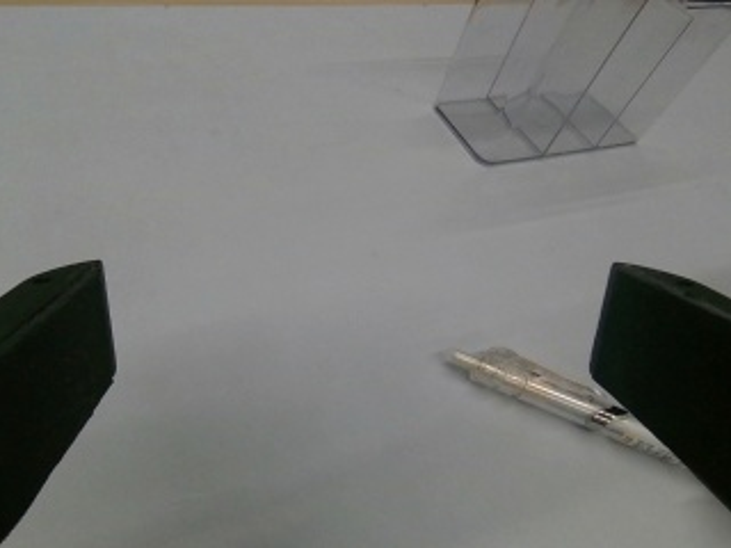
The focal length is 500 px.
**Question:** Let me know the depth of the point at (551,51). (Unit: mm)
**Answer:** 246 millimeters

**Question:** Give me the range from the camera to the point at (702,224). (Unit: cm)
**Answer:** 29.4 centimeters

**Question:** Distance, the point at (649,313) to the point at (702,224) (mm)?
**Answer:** 253 millimeters

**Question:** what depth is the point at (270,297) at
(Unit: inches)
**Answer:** 7.7 inches

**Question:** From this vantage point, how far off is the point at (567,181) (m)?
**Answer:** 0.291 meters

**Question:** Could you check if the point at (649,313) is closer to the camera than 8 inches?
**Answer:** Yes

